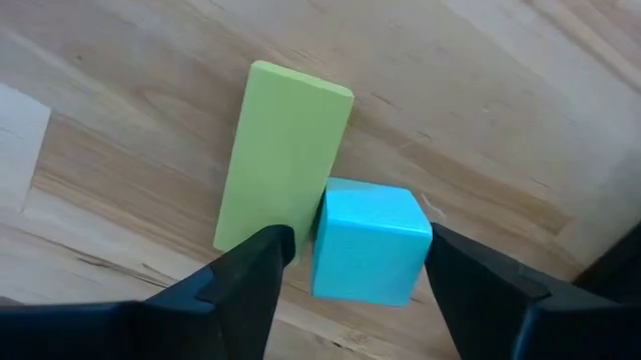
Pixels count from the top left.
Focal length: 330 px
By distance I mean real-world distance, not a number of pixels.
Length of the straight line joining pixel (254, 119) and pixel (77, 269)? Roughly 0.10 meters
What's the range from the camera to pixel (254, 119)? Roughly 0.09 meters
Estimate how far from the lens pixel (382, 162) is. Roughly 0.11 meters
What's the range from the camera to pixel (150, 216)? Roughly 0.12 meters
